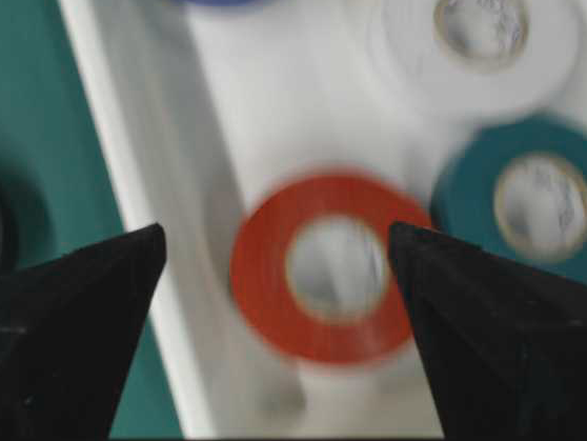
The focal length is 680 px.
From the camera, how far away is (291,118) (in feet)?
0.859

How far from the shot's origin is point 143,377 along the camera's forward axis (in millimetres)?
248

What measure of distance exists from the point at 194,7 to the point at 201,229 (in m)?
0.087

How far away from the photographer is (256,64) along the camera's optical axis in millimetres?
263

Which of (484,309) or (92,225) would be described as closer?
(484,309)

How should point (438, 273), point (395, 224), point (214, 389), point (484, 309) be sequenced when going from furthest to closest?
point (214, 389) > point (395, 224) > point (438, 273) > point (484, 309)

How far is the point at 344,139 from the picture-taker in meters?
0.263

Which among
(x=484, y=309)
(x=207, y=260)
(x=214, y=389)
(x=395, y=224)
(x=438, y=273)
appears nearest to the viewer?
(x=484, y=309)

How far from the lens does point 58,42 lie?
0.849ft

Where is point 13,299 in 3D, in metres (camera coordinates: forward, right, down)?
(0.100, -0.041, 0.012)

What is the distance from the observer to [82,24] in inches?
8.59

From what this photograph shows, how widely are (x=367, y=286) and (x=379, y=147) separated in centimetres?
5.6

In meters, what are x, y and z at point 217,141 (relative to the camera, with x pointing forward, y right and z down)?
(0.258, -0.029, -0.030)

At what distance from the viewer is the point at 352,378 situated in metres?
0.253

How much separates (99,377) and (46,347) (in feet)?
0.102

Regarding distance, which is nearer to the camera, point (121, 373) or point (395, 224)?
point (121, 373)

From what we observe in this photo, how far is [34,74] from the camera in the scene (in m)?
0.257

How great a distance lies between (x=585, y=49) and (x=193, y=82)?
15.7 cm

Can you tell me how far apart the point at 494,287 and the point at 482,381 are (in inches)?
1.00

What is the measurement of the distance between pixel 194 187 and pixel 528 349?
0.180 metres

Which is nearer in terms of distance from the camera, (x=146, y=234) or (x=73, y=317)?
(x=73, y=317)

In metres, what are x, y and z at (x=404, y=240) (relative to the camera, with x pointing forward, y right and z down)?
(0.144, 0.023, 0.004)

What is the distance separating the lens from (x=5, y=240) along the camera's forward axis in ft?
0.802
